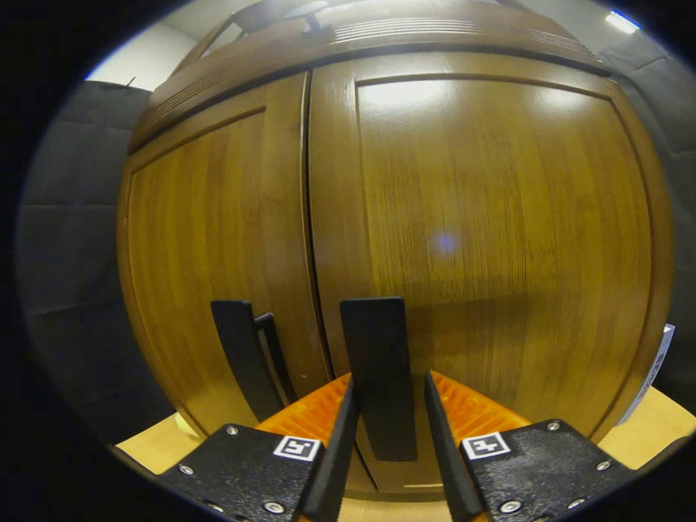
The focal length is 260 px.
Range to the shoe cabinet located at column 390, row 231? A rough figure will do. 6 in
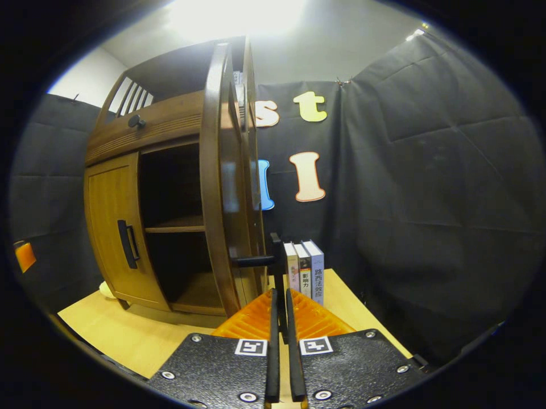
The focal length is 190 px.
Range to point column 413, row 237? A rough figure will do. 20 in
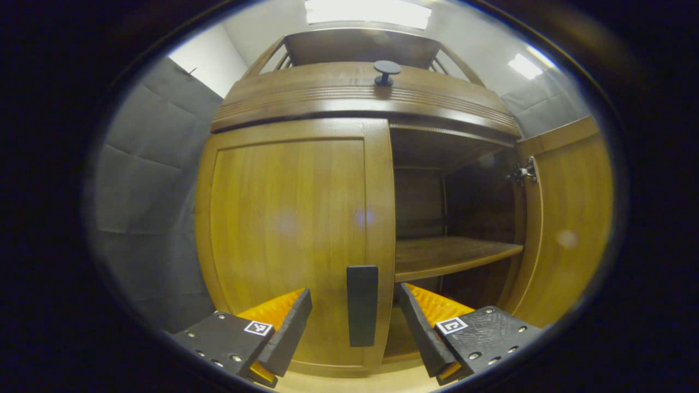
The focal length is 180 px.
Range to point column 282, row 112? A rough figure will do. 3 in
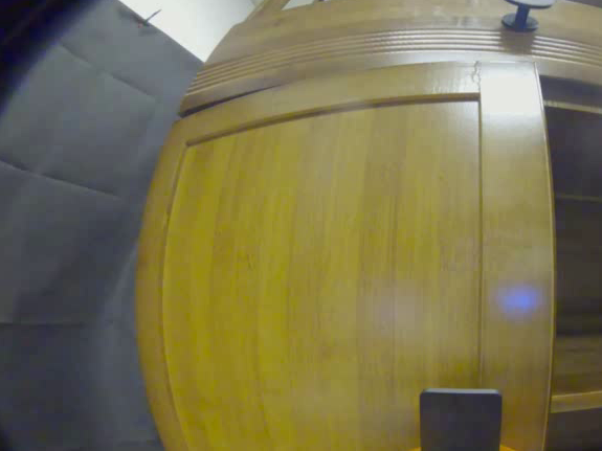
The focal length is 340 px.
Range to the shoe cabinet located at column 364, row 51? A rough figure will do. 3 in
